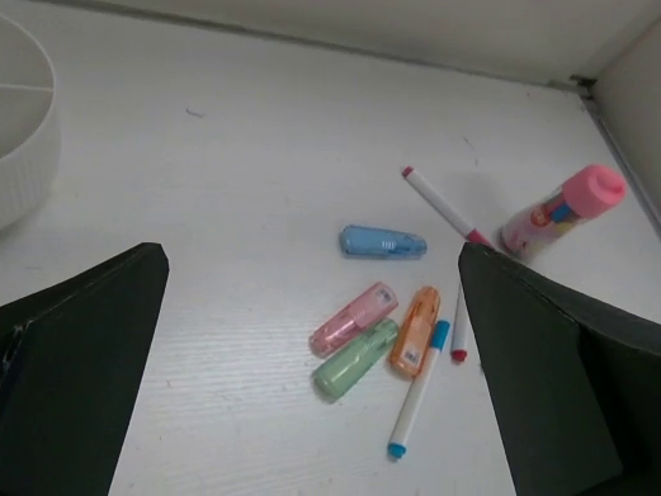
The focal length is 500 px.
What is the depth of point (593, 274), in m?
0.553
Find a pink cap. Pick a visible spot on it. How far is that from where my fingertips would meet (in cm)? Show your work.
Where the fingertips would meet: pixel (311, 252), depth ~ 14.9 cm
Pink cap: pixel (594, 190), depth ~ 42.9 cm
Forward = object depth - fingertip depth = 42.9 - 14.9 = 28.0 cm
Right of the fingertips ~ 23.5 cm
Down from the fingertips ~ -2.3 cm
Straight-line distance = sqrt(forward**2 + right**2 + down**2) = sqrt(28.0**2 + 23.5**2 + (-2.3)**2) = 36.6 cm
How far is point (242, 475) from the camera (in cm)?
32.0
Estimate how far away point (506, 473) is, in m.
0.388
